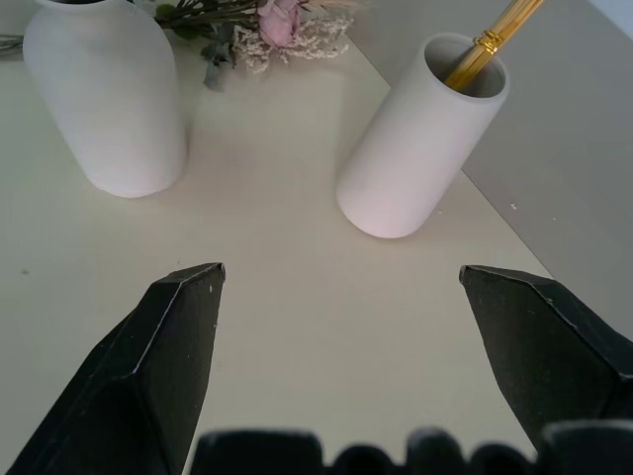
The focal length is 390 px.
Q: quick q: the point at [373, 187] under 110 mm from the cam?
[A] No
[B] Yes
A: [A] No
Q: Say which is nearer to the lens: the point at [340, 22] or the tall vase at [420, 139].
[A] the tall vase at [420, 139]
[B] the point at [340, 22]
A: [A] the tall vase at [420, 139]
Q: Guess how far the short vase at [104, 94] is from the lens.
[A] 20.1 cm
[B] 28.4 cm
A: [A] 20.1 cm
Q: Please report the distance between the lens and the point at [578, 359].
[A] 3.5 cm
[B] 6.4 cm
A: [B] 6.4 cm
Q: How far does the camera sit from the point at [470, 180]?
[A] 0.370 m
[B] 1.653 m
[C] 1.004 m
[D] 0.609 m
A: [A] 0.370 m
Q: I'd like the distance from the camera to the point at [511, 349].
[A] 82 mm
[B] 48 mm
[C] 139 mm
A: [A] 82 mm
